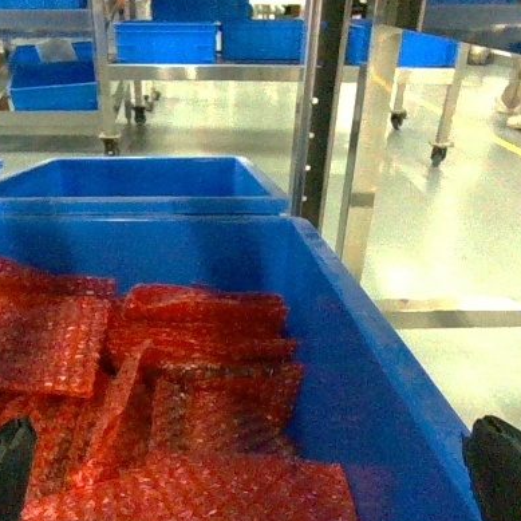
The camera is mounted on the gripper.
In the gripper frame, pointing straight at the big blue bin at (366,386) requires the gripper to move down.
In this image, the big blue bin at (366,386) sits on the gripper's right.
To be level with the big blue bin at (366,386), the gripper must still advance 132 mm.
